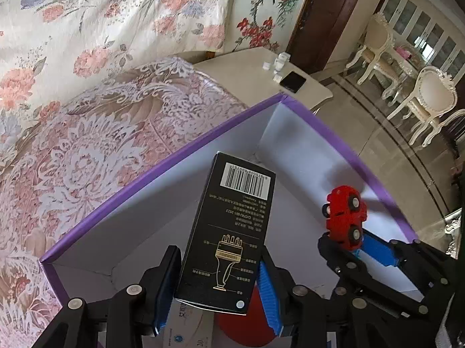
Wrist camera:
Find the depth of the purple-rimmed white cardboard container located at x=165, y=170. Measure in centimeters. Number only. 13.2
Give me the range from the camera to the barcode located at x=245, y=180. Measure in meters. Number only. 0.112
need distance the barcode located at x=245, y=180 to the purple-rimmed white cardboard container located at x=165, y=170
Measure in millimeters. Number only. 54
